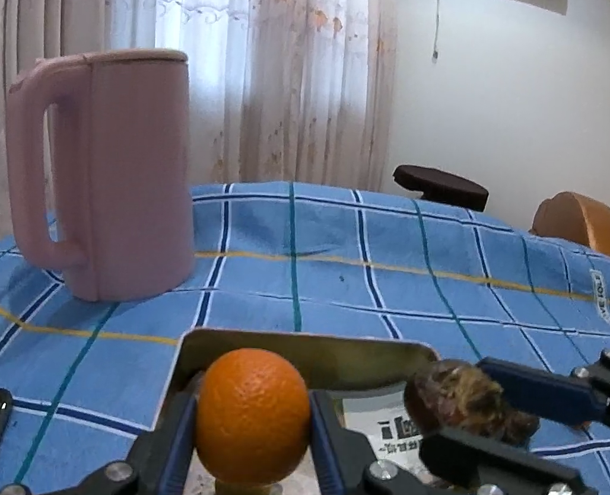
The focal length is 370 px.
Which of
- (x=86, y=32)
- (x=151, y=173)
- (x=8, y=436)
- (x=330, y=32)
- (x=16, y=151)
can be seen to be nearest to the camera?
(x=8, y=436)

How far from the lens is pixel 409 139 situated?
2.488 metres

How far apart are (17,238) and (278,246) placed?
10.26 inches

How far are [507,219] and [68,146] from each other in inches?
104.70

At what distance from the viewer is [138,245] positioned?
0.278m

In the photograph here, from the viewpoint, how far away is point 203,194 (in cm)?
42.5

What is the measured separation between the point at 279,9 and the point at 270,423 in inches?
58.50

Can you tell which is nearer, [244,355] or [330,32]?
[244,355]

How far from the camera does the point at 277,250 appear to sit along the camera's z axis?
39.1cm

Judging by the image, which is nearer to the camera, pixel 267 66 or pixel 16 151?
pixel 16 151

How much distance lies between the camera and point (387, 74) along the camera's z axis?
2.223m

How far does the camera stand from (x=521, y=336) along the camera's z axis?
308 mm

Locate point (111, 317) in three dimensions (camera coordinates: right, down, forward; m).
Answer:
(-0.156, 0.053, 0.259)

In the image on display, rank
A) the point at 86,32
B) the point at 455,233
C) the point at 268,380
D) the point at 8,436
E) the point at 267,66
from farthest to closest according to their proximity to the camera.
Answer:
the point at 267,66 → the point at 86,32 → the point at 455,233 → the point at 8,436 → the point at 268,380

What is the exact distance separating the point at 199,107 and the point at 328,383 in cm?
110.7

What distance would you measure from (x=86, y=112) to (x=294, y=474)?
0.906ft

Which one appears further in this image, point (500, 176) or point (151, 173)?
point (500, 176)

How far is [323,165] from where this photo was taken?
1.850 metres

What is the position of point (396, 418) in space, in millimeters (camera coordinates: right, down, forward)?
(59, 101, 199)

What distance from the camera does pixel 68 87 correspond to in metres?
0.198

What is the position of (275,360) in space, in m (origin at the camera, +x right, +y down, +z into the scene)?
(-0.009, 0.035, 0.109)

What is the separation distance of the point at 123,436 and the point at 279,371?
12.4 cm

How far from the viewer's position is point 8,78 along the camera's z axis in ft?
1.670
